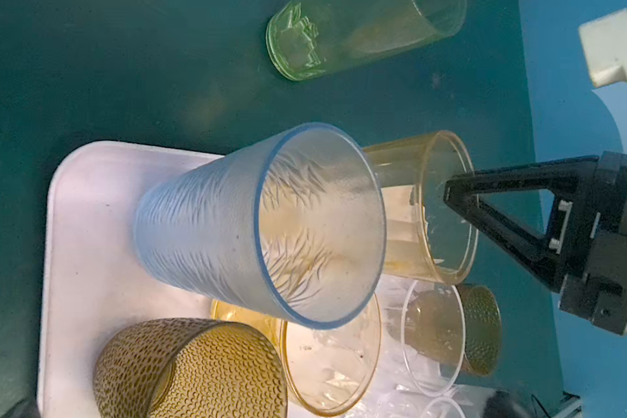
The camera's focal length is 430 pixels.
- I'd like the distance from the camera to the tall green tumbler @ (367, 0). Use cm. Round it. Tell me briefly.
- 28 centimetres from the camera.
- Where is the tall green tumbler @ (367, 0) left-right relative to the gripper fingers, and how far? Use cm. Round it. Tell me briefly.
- Best guess: 7 centimetres to the right.
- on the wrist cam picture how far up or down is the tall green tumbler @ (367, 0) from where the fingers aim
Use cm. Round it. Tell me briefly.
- Go 5 centimetres up.
